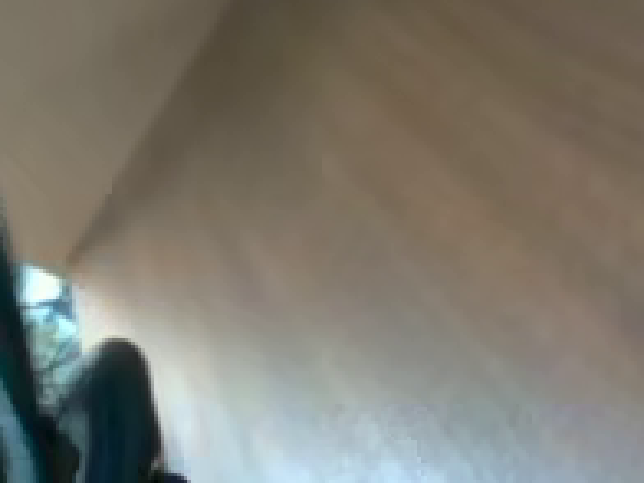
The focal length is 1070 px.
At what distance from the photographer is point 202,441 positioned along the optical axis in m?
0.67

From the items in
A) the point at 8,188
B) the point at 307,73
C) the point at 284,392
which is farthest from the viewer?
the point at 8,188

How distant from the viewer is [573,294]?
1.552 feet

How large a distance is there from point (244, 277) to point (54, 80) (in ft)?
1.22

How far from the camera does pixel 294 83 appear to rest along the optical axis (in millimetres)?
799

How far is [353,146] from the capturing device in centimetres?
67.9

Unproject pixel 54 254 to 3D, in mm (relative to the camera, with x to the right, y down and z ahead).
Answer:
(-273, 15, 1065)

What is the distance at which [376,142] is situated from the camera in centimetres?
65.9

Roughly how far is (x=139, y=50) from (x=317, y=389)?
1.657ft

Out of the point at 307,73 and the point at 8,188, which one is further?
the point at 8,188

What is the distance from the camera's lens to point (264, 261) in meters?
0.71

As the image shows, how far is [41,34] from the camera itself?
95.4 cm

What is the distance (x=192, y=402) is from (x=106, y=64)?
1.356 feet

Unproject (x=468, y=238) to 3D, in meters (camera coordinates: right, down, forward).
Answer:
(0.068, -0.003, 0.547)

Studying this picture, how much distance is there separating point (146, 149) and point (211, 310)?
12.16 inches

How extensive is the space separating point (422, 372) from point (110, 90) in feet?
1.87

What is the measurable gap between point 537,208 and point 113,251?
52.5 centimetres

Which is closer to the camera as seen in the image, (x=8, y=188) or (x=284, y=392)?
(x=284, y=392)

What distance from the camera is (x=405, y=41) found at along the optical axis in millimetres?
685

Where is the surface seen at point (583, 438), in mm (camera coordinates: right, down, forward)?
(94, 73, 436)

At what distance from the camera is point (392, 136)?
2.128 feet

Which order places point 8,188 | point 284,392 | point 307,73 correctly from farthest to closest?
point 8,188 → point 307,73 → point 284,392
